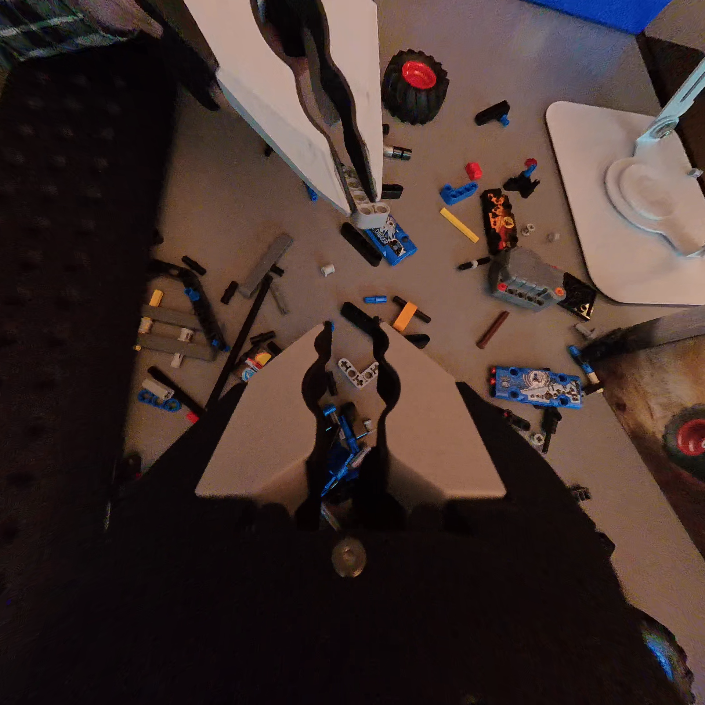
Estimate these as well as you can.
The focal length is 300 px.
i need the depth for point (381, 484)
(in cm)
~17.8 centimetres.
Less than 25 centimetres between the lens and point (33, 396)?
Yes.
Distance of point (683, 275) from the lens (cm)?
~27.1 centimetres.
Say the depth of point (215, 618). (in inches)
~1.7 inches.
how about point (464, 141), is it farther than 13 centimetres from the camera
Yes.
